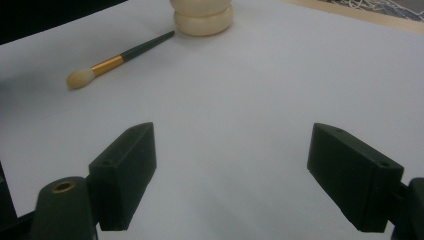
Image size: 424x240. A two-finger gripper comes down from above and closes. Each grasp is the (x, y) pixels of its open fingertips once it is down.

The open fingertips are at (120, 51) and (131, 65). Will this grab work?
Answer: Yes

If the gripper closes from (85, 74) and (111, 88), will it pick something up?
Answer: No

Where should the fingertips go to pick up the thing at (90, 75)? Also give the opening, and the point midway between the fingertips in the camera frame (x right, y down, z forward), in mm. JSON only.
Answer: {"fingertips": [[116, 53], [134, 63]], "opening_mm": 50, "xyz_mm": [-131, -93, 327]}

